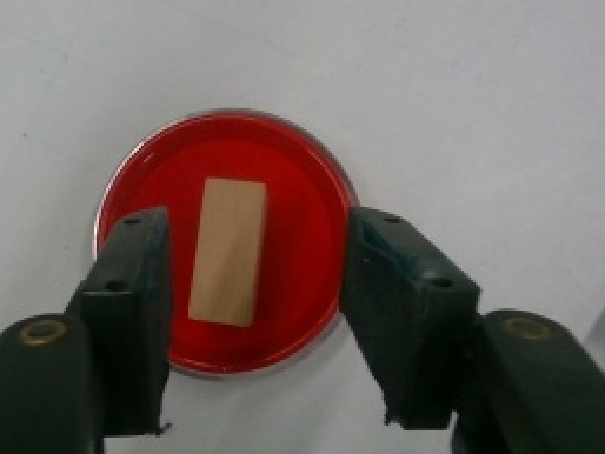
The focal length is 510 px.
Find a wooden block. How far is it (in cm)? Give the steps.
Location: (231, 217)
Edge pixels: (219, 323), (238, 181)
Size in the image = sqrt((238 - 219)^2 + (323 - 181)^2) = 143 px
True size: about 3.5 cm
Depth = focal length * true size / size in the image = 510 * 3.5 / 143 = 12.5 cm
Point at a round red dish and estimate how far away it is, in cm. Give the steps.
Location: (243, 147)
Edge pixels: (165, 130), (308, 343)
Size in the image = sqrt((308 - 165)^2 + (343 - 130)^2) = 257 px
True size: about 7.5 cm
Depth = focal length * true size / size in the image = 510 * 7.5 / 257 = 14.9 cm
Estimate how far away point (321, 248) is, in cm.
14.7
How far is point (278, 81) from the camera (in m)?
0.164
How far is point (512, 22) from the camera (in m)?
0.157
